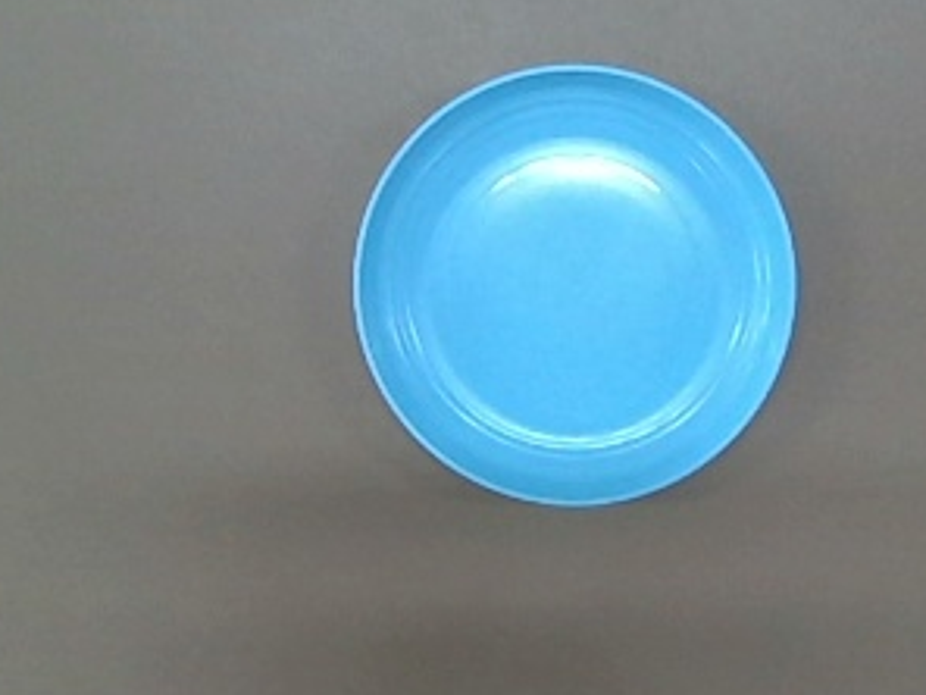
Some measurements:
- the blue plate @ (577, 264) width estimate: 196 mm.
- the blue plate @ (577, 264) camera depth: 560 mm.
